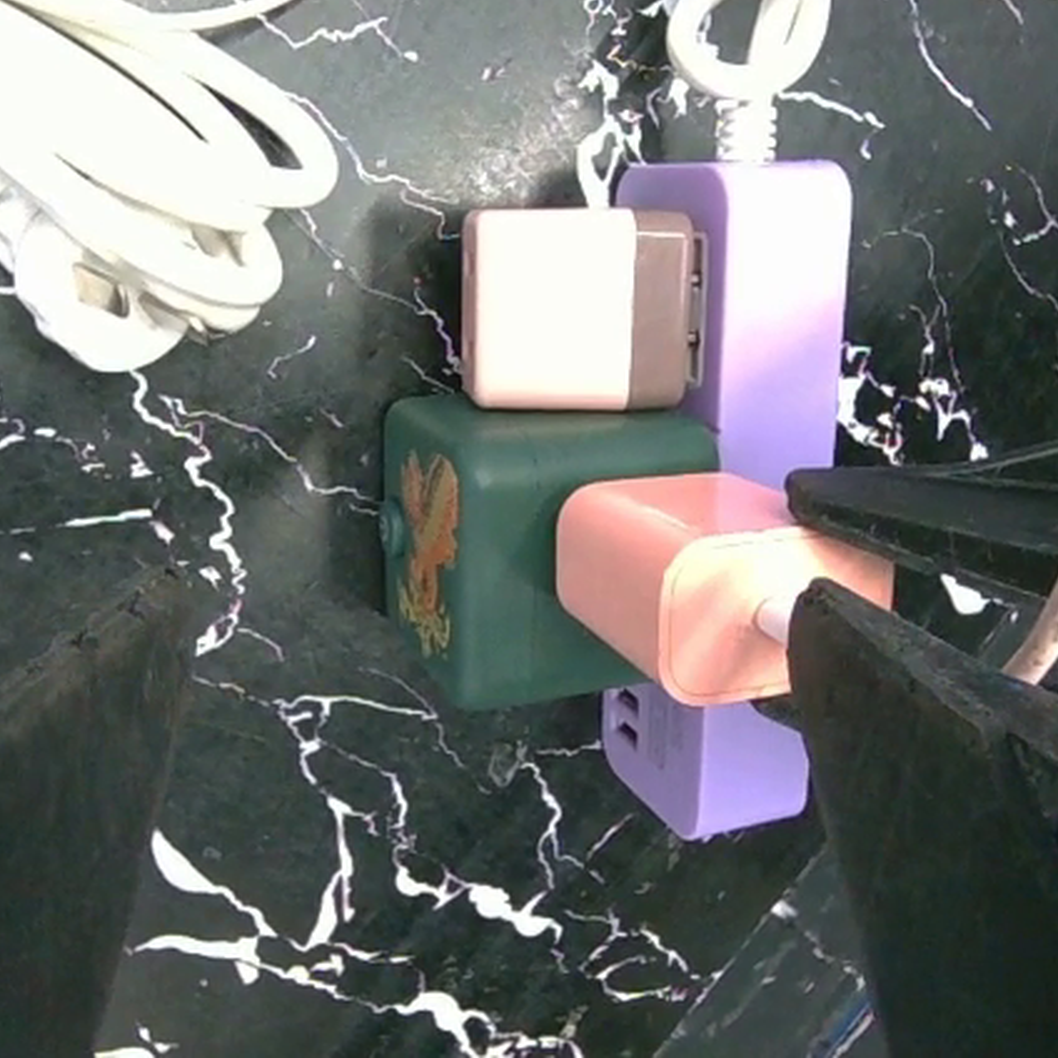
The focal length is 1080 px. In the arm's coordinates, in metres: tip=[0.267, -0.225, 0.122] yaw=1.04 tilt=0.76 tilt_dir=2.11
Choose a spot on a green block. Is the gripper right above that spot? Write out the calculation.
Green block: at (482, 470)
Where the gripper would land: (298, 449)
Error right in the image: about 0.020 m
Error up in the image: about 0.005 m
Image right, in the arm's axes = (cos(yaw), sin(yaw)) = (cos(1.04), sin(1.04)) = (0.506, 0.862)
Image up, in the arm's axes = (-sin(yaw), cos(yaw)) = (-0.862, 0.506)
Move = error right * image right + error up * image up = 0.020 * (0.506, 0.862) + 0.005 * (-0.862, 0.506) = (0.006, 0.020) m
Target = tip + move = (0.267, -0.225) + (0.006, 0.020) = (0.273, -0.205) m
Distance to move = sqrt(0.006^2 + 0.020^2) = 0.021 m
Lined up (within 0.02 m)? 0.021 >= 0.02, so no
